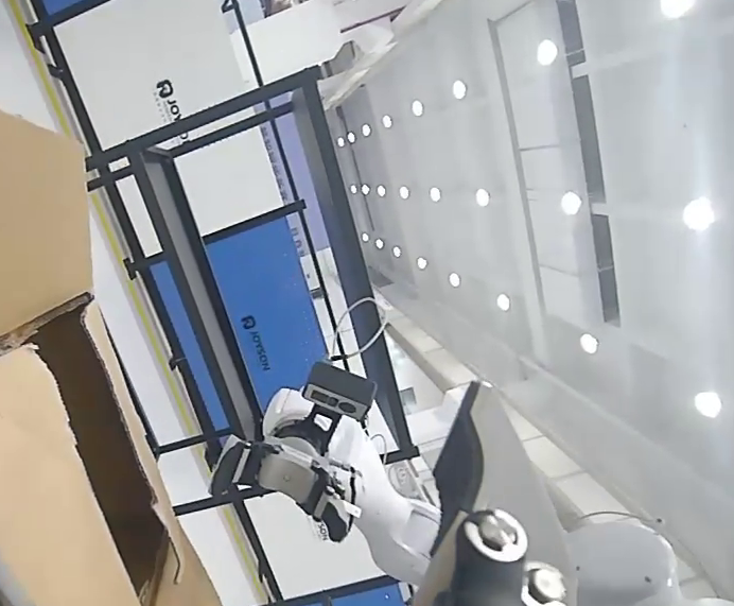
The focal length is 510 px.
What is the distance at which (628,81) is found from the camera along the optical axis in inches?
190.83

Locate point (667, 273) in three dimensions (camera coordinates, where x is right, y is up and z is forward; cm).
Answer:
(254.5, 23.2, 519.5)

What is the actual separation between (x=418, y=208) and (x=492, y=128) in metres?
1.361

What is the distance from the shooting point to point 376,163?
6.634 metres

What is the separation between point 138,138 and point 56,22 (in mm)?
2480

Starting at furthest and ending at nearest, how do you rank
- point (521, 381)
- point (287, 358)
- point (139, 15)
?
point (521, 381) → point (287, 358) → point (139, 15)

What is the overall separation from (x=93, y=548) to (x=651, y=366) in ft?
19.733

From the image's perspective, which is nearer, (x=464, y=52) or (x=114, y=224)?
(x=114, y=224)

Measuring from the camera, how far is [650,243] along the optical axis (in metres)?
5.188

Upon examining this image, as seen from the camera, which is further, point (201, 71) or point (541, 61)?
point (541, 61)

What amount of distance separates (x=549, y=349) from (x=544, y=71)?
278.7 cm

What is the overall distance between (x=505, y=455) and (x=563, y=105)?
5634 millimetres

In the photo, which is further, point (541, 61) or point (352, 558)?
point (541, 61)

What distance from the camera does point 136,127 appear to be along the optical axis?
111.54 inches

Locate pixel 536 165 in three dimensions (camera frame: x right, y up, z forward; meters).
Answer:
(1.553, 1.288, 5.573)

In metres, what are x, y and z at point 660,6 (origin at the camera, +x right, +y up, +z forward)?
(2.134, 2.179, 4.543)

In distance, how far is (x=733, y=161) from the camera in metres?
4.576

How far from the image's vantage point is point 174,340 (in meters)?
3.267

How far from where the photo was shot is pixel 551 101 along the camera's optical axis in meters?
5.258

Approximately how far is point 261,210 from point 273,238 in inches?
7.07

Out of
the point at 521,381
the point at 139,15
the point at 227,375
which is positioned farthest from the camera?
the point at 521,381

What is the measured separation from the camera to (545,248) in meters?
5.838

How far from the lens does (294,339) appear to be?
333.6 cm
